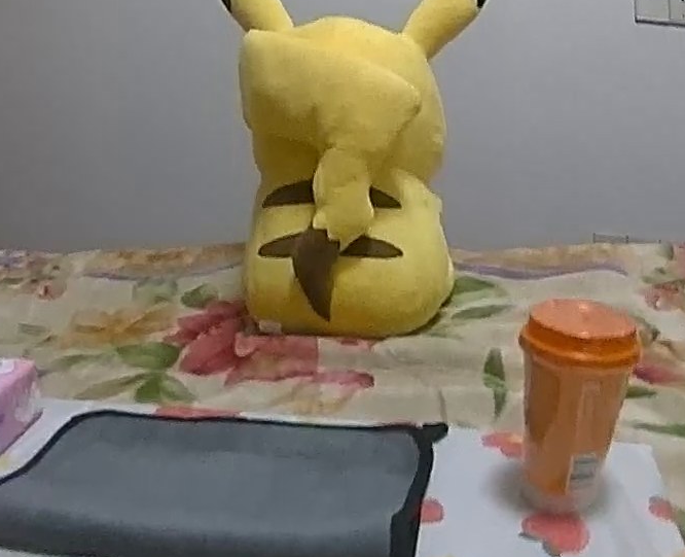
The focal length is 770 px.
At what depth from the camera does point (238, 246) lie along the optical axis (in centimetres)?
113.8

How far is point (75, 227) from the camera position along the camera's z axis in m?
1.972

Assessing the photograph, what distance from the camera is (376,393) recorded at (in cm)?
71.2

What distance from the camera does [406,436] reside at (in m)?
0.573

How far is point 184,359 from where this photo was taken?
79.7 centimetres

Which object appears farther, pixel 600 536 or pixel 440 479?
pixel 440 479

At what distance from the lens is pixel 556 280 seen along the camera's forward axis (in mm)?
982

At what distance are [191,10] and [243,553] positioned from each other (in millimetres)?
1586

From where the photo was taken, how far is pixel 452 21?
87.9cm

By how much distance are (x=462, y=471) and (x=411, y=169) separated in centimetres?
42.0

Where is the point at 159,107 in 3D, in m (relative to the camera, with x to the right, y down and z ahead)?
(-0.447, -0.437, 1.843)

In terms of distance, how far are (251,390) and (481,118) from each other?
120.3 centimetres

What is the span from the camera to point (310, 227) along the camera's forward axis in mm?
802

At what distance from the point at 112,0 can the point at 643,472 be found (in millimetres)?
1692

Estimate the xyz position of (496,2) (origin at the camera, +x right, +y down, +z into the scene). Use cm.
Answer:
(35.6, -64.4, 166.1)

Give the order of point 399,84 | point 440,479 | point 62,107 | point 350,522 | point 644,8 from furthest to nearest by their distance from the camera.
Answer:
point 62,107 > point 644,8 > point 399,84 > point 440,479 > point 350,522

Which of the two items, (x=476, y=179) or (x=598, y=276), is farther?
(x=476, y=179)

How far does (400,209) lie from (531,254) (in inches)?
11.42

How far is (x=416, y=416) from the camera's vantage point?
2.191ft

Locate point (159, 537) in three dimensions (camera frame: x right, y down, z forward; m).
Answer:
(-0.112, 0.158, 0.440)

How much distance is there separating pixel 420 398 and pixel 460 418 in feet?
0.170

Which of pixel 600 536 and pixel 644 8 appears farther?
pixel 644 8

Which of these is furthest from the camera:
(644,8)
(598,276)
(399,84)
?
(644,8)
